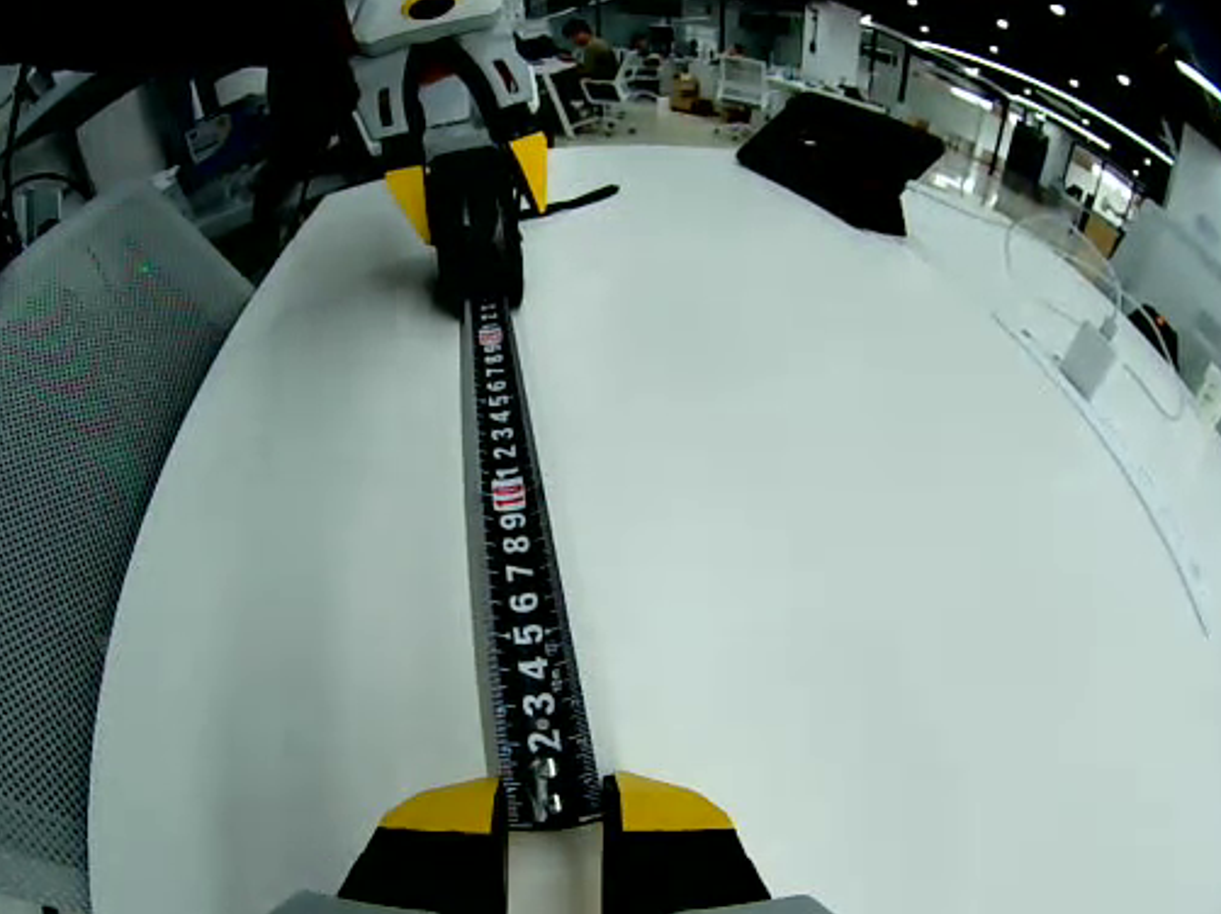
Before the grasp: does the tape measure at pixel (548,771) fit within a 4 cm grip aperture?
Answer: yes
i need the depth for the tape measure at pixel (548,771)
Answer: about 0.115 m
